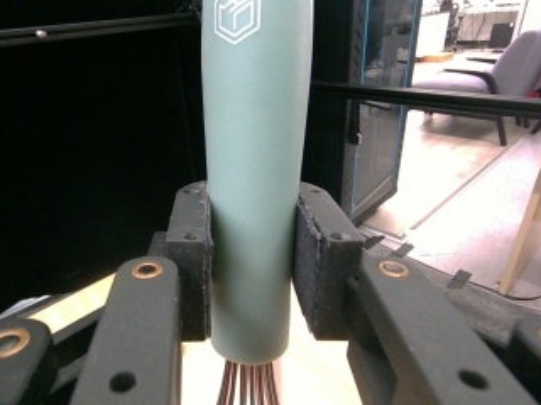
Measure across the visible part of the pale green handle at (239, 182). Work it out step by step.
Physical size ≈ 2.2 cm
Endpoints: (208, 182), (298, 182)
Size in pixels = 298 − 208 = 90 px
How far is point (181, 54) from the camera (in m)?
1.28
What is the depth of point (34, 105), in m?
1.04
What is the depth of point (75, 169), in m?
1.18
